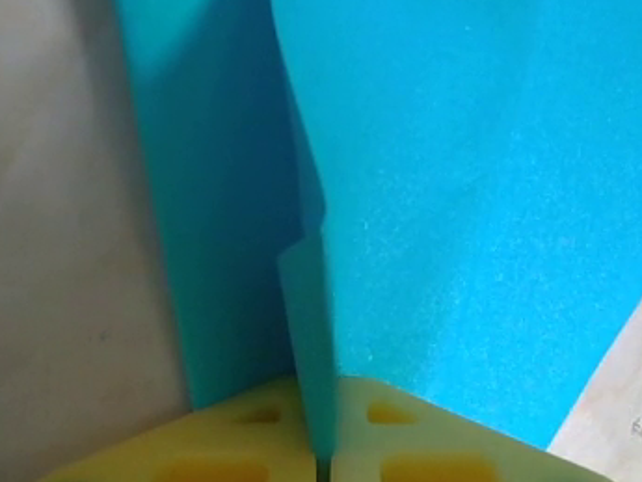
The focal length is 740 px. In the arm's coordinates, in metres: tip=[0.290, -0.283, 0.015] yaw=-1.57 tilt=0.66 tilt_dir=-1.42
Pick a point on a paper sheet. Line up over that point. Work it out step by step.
Paper sheet: at (481, 160)
Where the gripper would land: (316, 404)
Offset right in the image ≈ 0.026 m
Offset up in the image ≈ 0.028 m
Image right, in the arm's axes = (cos(yaw), sin(yaw)) = (cos(-1.57), sin(-1.57)) = (0.001, -1.000)
Image up, in the arm's axes = (-sin(yaw), cos(yaw)) = (1.000, 0.001)
Move = offset right × image right + offset up × image up = 0.026 × (0.001, -1.000) + 0.028 × (1.000, 0.001) = (0.028, -0.026) m
New position = tip + move = (0.290, -0.283) + (0.028, -0.026) = (0.318, -0.309) m
Distance to move = √(0.028² + (-0.026)²) = 0.038 m
Already lined up (within 0.02 m)? 0.038 ≥ 0.02, so no
